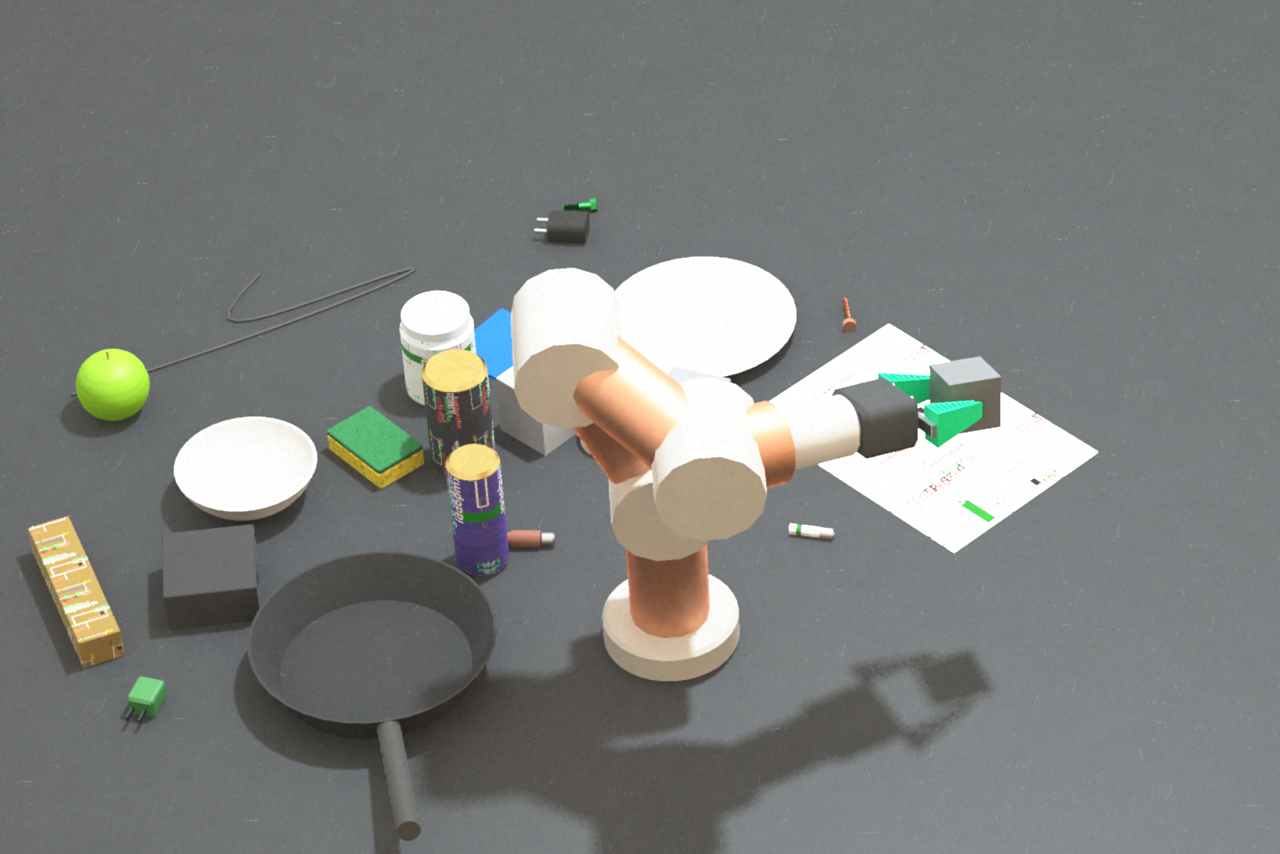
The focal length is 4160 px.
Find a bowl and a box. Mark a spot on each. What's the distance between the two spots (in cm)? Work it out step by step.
Bowl: at (246, 467), depth ≈ 424.7 cm
Box: at (76, 592), depth ≈ 407.3 cm
Offset in the image plane ≈ 19.3 cm
Depth offset = 424.7 - 407.3 = 17.4 cm
Total distance = √(offset in the image plane² + depth offset²) = √(19.3² + 17.4²) = 26.0 cm
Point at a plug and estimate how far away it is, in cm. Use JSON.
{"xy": [566, 226], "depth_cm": 449.4}
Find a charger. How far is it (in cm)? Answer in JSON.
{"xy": [146, 698], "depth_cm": 397.0}
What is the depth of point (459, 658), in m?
4.018
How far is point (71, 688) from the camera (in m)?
4.019
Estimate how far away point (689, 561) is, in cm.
392.5
